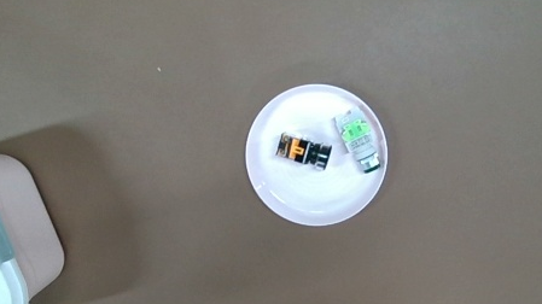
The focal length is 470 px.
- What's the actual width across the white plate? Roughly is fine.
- 0.18 m
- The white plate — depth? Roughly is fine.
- 0.63 m
